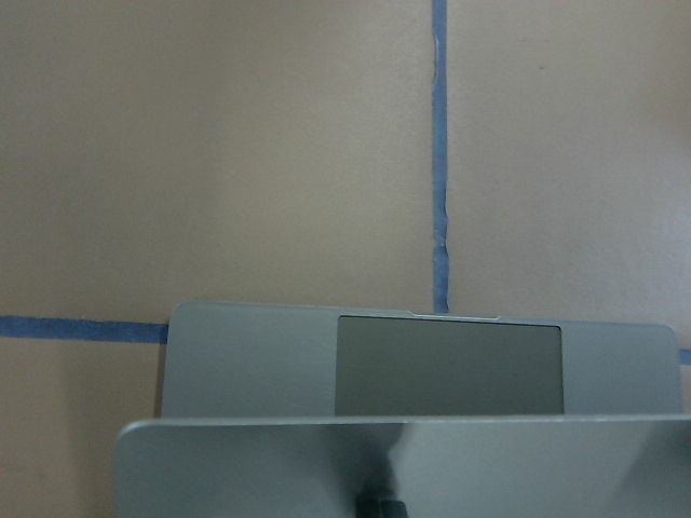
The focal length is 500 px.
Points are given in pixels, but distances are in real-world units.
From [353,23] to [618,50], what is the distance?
0.638 ft

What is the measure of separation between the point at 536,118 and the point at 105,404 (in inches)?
11.94

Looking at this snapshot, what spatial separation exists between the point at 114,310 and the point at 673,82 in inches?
15.80

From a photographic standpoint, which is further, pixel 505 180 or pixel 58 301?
pixel 505 180

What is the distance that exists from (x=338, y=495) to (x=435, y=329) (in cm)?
12.4

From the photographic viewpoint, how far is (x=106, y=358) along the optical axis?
24.5 cm

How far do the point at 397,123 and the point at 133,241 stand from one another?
0.165 meters

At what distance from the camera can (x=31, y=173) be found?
25.1 centimetres

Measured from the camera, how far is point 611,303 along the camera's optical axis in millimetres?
320

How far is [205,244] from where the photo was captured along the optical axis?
0.872ft

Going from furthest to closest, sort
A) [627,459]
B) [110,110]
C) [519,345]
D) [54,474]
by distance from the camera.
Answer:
[519,345] > [110,110] > [54,474] > [627,459]

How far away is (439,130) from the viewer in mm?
310

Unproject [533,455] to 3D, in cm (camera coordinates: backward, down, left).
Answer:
(-18.2, 7.1, -6.8)

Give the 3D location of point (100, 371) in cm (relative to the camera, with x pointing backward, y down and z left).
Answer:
(-24.4, 5.3, 11.9)

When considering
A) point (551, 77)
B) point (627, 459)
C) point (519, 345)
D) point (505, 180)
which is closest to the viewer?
point (627, 459)

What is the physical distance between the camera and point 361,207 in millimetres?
290

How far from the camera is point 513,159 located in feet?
1.050

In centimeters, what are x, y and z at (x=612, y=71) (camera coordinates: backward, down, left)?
(-35.1, -13.3, -18.7)

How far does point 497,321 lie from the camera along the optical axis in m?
0.290

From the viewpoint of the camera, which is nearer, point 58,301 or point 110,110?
point 58,301

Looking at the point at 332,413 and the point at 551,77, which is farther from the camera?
the point at 551,77

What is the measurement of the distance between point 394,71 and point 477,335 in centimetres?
16.7

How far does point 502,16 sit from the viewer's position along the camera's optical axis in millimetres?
335
